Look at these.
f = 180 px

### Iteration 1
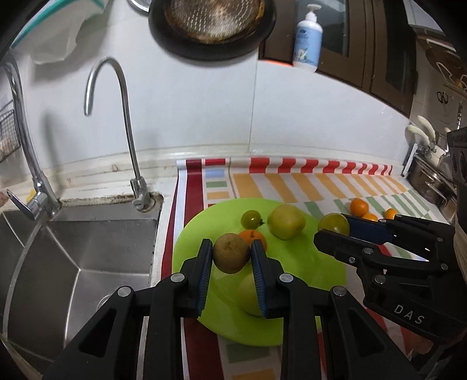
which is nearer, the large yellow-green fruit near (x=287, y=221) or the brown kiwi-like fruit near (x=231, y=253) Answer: the brown kiwi-like fruit

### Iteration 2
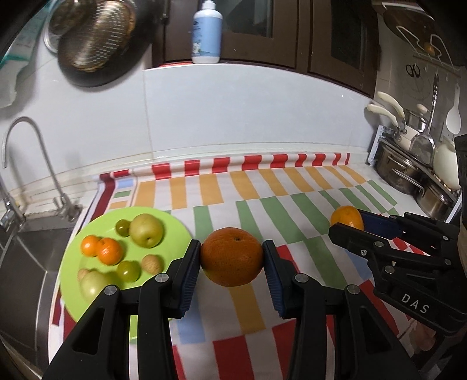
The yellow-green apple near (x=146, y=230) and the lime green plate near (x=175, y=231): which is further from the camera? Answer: the lime green plate
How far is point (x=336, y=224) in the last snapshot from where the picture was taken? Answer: around 12.9 cm
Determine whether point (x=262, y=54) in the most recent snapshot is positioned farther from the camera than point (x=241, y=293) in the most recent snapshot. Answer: yes
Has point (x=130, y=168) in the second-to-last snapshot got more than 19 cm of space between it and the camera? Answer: yes
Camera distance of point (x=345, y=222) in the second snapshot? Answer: around 12.9 cm
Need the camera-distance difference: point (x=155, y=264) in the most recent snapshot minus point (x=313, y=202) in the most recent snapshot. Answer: around -14.7 cm
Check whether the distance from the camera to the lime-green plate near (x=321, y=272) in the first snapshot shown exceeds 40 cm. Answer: no
